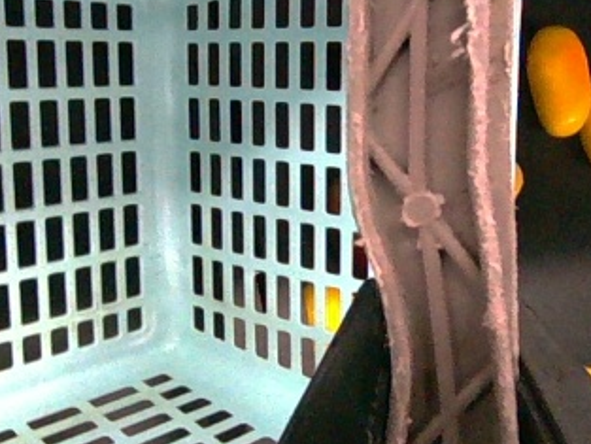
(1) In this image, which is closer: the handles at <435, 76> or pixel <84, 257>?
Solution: The handles at <435, 76>
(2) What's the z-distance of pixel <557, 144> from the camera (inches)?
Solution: Approximately 28.7 in
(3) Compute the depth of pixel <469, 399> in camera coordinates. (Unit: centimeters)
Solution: Approximately 7.4 cm
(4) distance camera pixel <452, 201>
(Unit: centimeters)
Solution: Approximately 7.4 cm
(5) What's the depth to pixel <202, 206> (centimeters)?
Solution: Approximately 37.6 cm
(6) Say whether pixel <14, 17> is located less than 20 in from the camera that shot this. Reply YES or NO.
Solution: YES
